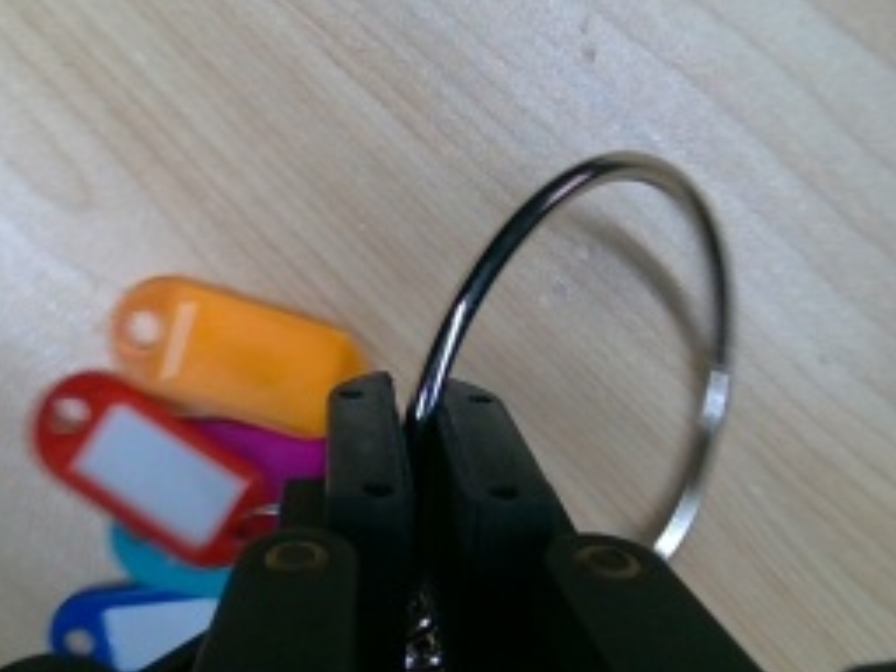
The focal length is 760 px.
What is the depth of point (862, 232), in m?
0.142
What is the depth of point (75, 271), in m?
0.138
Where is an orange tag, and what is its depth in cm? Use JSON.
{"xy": [246, 362], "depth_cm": 13.8}
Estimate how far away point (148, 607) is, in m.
0.147
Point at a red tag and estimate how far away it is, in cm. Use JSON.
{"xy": [131, 456], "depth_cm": 13.9}
